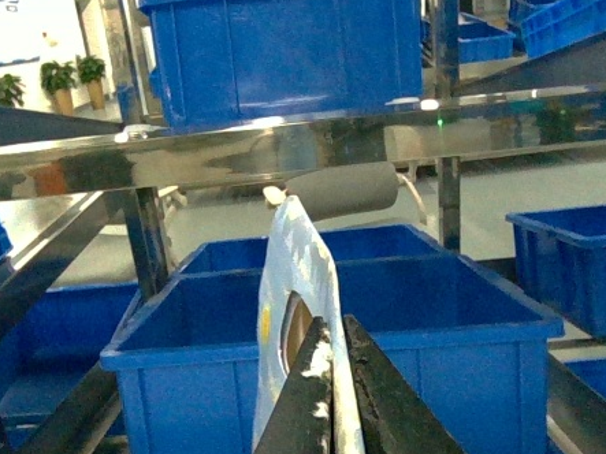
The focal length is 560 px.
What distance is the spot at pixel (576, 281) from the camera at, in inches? 37.7 in from the camera.
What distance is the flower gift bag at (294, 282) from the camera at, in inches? 5.5 in from the camera.
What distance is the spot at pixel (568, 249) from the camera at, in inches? 37.9 in from the camera.
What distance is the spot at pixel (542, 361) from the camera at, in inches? 22.6 in from the camera.
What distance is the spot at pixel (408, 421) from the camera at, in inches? 2.9 in from the camera.
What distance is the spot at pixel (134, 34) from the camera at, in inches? 41.4 in from the camera.
